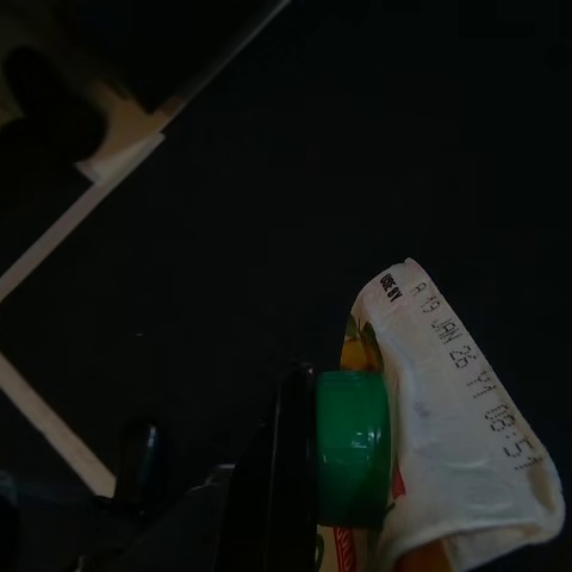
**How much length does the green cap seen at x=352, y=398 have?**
I make the green cap seen at x=352, y=398 about 1.0 inches.

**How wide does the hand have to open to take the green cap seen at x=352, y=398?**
Probably around 0.4 inches.

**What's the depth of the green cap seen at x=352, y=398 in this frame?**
It's 3.2 inches away.

